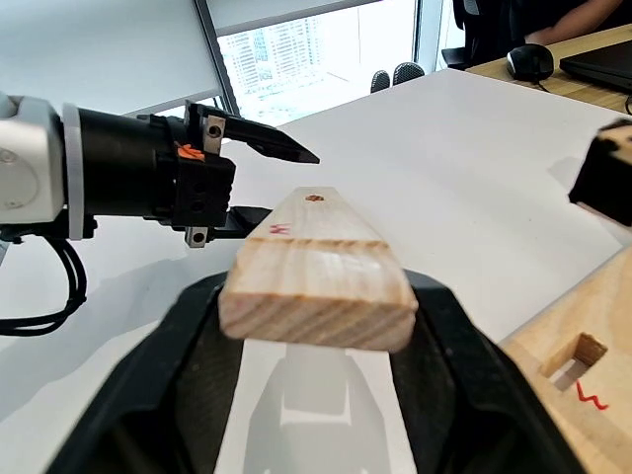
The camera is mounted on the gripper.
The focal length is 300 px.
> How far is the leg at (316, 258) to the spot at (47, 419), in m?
0.238 metres.
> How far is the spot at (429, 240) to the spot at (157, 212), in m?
0.204 metres.
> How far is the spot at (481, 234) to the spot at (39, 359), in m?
0.364 metres.
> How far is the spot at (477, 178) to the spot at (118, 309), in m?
0.356 metres.
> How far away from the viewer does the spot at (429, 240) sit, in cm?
25.4 centimetres.
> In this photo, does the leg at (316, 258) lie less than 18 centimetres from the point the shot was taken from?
Yep.
